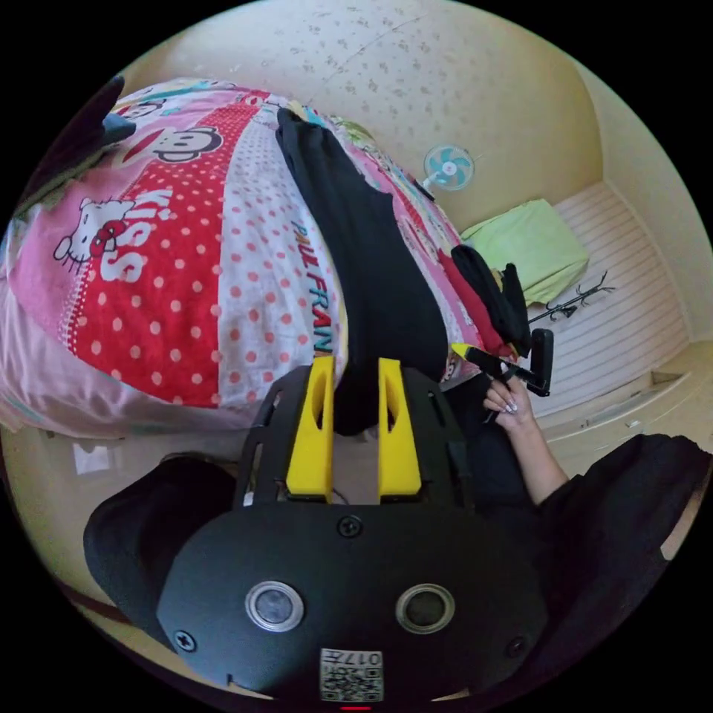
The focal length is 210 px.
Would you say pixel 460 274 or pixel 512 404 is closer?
pixel 512 404

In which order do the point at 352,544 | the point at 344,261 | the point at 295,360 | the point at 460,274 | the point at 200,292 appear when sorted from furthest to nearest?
the point at 460,274 → the point at 344,261 → the point at 295,360 → the point at 200,292 → the point at 352,544

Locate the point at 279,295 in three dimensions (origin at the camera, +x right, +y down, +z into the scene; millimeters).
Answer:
(-67, -57, 162)

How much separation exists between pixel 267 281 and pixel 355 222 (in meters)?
0.216

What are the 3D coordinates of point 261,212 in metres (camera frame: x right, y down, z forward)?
(-0.105, -0.162, 0.175)

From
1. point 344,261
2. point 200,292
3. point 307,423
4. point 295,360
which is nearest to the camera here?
point 307,423

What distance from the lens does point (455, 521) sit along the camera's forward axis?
0.149 feet

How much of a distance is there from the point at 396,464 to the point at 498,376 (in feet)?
1.160

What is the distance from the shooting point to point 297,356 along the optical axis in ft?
0.556

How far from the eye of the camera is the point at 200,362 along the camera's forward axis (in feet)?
0.388

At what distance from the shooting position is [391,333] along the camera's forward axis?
0.264 m

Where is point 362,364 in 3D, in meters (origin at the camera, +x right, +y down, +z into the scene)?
(0.003, 0.001, 0.219)

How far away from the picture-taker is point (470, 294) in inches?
21.48

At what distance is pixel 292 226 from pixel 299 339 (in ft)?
0.467

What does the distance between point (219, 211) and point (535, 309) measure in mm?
2677

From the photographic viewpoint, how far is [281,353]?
16.0 cm

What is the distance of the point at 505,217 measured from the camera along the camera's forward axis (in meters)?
1.566

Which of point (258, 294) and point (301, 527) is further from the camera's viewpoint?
point (258, 294)

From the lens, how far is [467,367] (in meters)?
0.447

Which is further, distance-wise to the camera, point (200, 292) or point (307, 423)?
point (200, 292)

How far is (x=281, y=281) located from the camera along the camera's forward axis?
16.7cm

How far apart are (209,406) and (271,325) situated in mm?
78

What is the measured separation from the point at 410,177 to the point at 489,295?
53.11 inches
